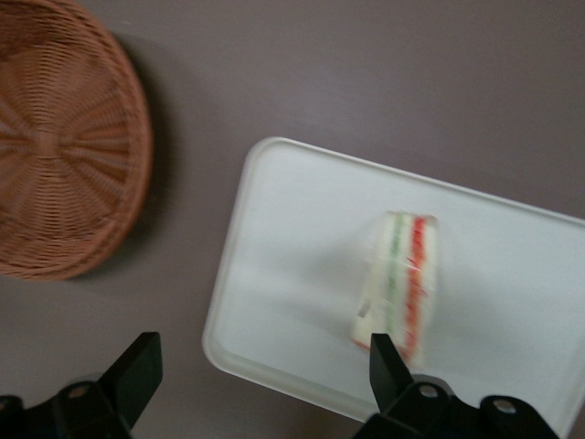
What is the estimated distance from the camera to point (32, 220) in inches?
16.36

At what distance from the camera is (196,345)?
41.2 centimetres

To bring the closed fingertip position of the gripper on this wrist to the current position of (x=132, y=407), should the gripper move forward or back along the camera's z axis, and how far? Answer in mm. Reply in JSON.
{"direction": "back", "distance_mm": 42}

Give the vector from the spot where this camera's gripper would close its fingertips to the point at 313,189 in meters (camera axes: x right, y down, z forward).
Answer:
(0.031, -0.088, 0.202)

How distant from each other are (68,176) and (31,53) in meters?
0.137

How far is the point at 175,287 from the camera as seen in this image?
408 mm

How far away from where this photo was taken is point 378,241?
14.18 inches

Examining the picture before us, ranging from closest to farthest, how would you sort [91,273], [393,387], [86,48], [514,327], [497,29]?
[393,387] < [497,29] < [514,327] < [86,48] < [91,273]

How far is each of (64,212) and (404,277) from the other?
1.264 feet

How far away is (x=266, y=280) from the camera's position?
1.268 ft

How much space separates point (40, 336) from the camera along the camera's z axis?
451mm

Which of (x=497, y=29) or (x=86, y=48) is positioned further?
(x=86, y=48)

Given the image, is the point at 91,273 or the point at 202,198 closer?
the point at 202,198

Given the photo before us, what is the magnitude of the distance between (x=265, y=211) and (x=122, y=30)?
0.822 ft

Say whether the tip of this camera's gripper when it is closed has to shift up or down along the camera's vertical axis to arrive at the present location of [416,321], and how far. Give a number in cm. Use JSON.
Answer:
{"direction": "down", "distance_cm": 4.7}

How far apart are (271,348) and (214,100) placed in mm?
277

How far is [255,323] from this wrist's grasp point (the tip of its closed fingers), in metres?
0.241

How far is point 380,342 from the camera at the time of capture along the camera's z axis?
0.441ft

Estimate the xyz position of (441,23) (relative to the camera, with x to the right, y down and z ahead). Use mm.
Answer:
(136, -186, 327)

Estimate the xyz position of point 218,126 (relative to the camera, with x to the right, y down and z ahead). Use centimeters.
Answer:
(-8.2, -10.3, 37.6)

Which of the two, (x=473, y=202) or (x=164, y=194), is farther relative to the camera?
(x=164, y=194)

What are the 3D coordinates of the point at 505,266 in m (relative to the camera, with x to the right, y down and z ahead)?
(0.204, 0.041, 0.341)

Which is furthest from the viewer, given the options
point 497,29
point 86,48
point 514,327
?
point 86,48

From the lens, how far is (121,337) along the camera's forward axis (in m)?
0.429

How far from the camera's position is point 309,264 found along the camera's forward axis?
14.81 inches

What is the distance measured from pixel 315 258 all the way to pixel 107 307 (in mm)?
263

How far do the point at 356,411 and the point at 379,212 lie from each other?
0.218m
